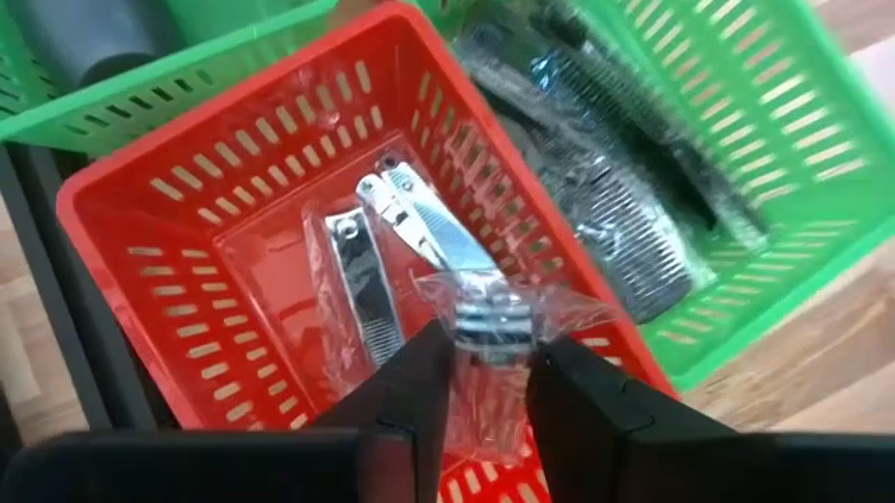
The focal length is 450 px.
how far r the fingers from the combs at (614,222)
[cm] Round it. Write numbers in words. Nine centimetres
how far r the fingers from the clippers at (445,236)
[cm] Round it. Write numbers in words. Seven centimetres
